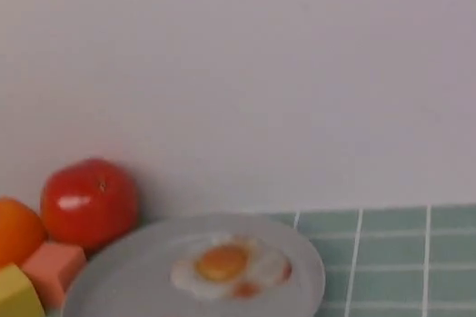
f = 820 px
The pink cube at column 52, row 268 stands 3.9 cm high.
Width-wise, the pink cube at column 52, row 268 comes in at 3.8 cm.
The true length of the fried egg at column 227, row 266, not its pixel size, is 8.9 cm.
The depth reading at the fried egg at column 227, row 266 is 60.5 cm.
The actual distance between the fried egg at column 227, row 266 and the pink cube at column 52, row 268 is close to 13.0 cm.
